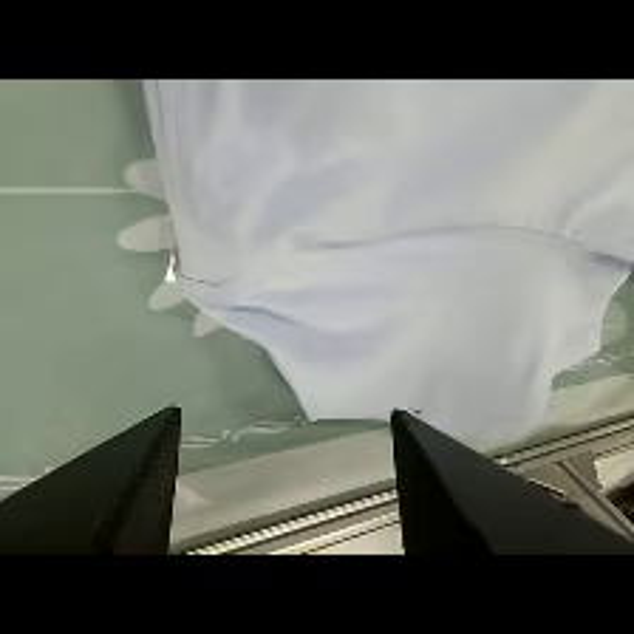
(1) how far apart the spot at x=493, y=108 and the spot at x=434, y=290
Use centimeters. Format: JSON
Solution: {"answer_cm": 8.2}
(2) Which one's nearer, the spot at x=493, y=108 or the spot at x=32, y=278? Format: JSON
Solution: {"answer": "spot at x=32, y=278"}
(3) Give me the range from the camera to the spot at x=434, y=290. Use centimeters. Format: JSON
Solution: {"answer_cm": 29.9}
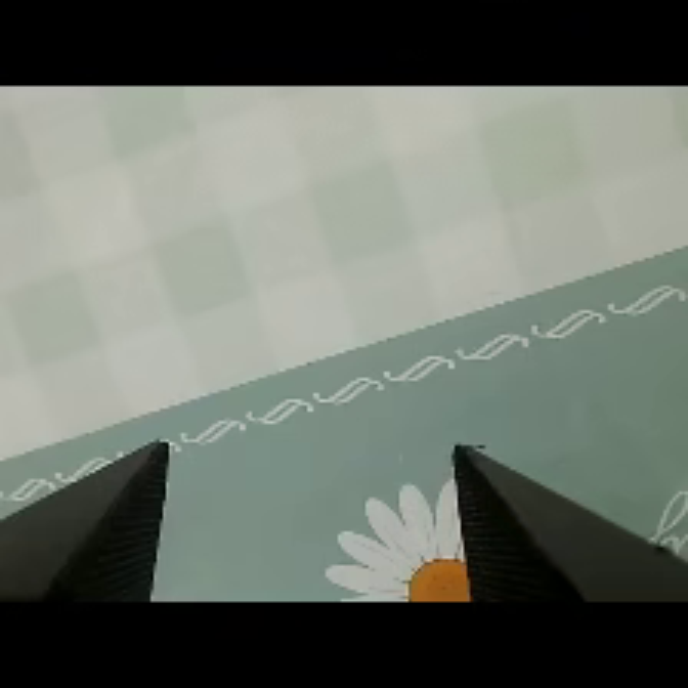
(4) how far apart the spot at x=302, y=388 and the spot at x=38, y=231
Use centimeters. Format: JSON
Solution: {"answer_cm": 14.5}
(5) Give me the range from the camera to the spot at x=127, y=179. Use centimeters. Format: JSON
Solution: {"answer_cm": 33.9}
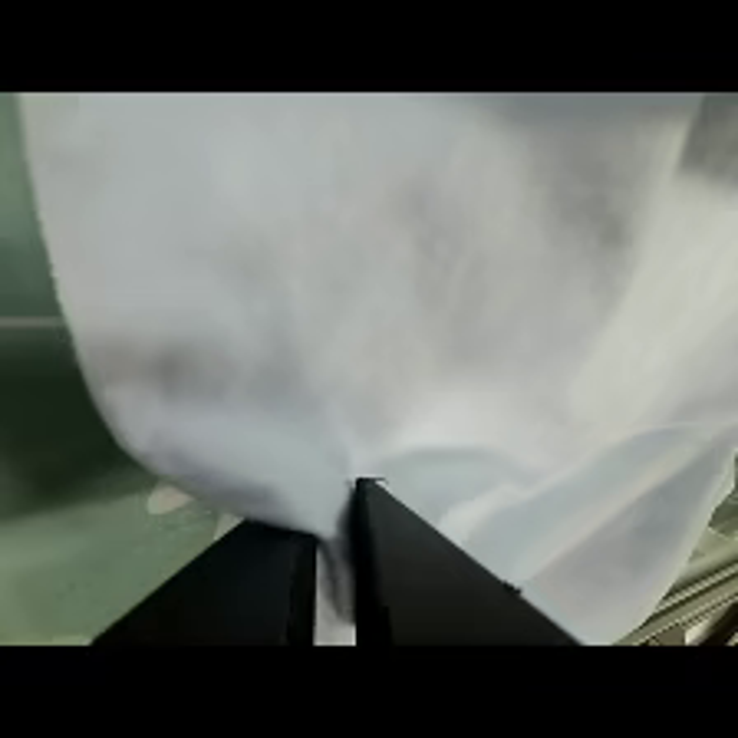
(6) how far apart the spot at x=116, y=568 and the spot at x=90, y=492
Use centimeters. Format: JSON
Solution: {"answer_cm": 2.4}
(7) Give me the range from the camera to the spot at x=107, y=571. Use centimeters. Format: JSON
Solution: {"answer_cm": 15.5}
